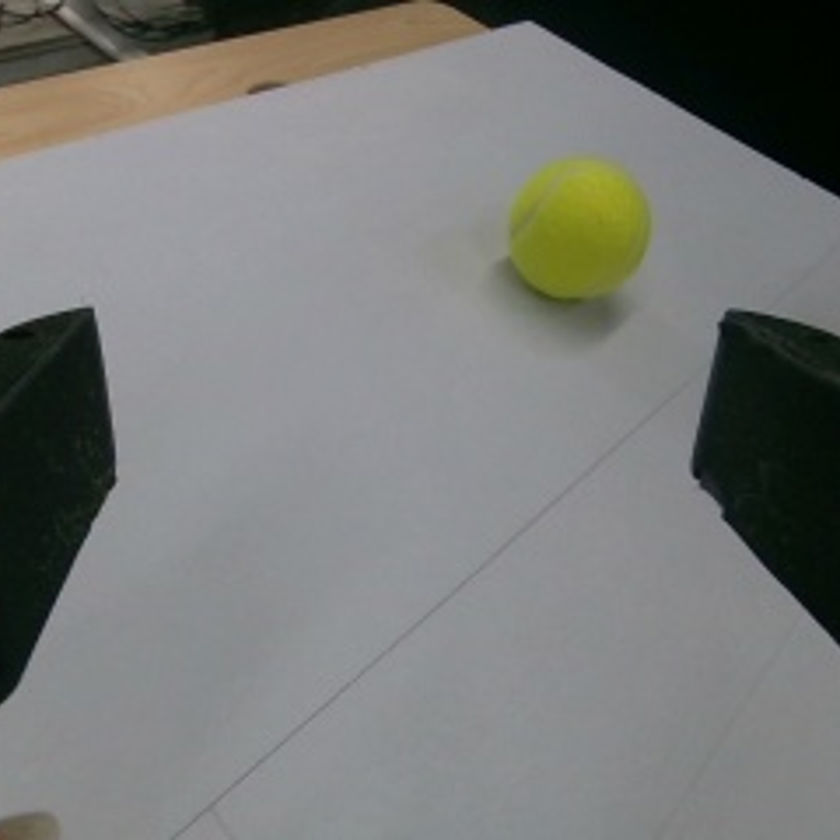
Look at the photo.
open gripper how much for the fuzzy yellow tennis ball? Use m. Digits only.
0.061

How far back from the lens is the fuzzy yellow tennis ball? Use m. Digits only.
0.337

